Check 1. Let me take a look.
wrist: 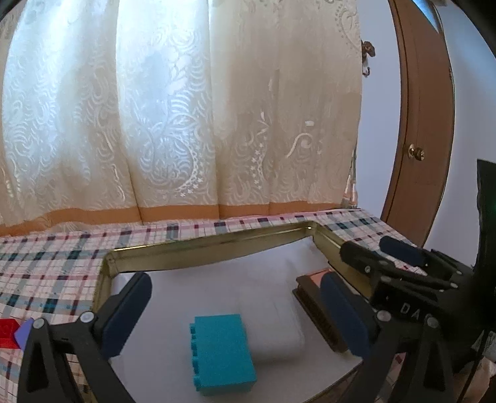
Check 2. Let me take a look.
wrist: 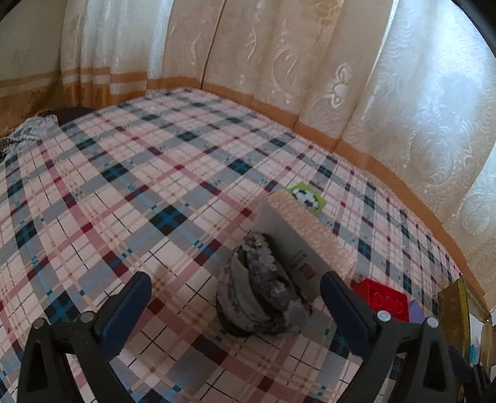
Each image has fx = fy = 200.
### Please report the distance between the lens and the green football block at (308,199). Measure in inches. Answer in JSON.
{"answer_in": 6.6}

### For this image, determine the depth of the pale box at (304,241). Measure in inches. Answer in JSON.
{"answer_in": 4.8}

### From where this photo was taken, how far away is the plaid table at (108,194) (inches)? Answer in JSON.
{"answer_in": 5.8}

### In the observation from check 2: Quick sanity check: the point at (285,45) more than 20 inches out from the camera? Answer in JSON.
{"answer": false}

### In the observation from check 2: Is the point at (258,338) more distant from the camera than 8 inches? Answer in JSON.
{"answer": false}

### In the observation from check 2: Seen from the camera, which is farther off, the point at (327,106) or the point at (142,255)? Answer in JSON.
{"answer": "point at (327,106)"}

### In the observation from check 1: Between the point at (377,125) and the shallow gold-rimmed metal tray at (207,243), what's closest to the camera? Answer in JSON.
{"answer": "shallow gold-rimmed metal tray at (207,243)"}

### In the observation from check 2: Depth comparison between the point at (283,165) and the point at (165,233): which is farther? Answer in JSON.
{"answer": "point at (283,165)"}

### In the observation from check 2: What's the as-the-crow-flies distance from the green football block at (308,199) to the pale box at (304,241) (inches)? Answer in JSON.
{"answer_in": 2.2}

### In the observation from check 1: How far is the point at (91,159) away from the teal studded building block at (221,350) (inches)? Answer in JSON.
{"answer_in": 12.8}

